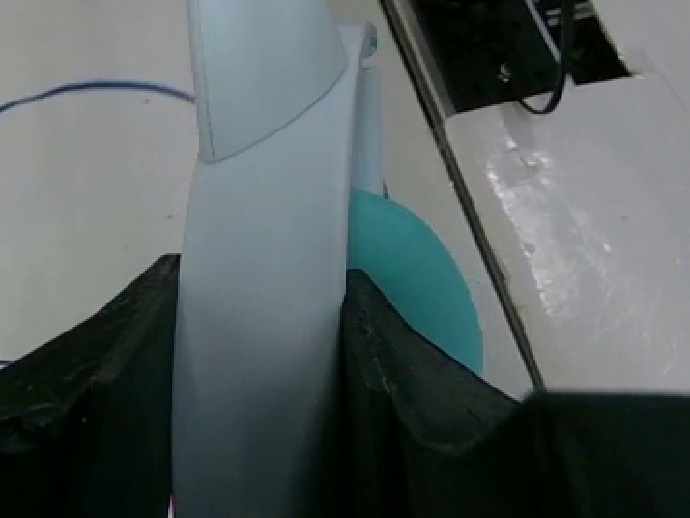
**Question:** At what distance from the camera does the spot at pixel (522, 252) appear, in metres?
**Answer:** 0.437 metres.

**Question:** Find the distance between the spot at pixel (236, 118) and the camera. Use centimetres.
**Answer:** 13.2 centimetres.

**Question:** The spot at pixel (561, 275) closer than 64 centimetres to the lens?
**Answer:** Yes.

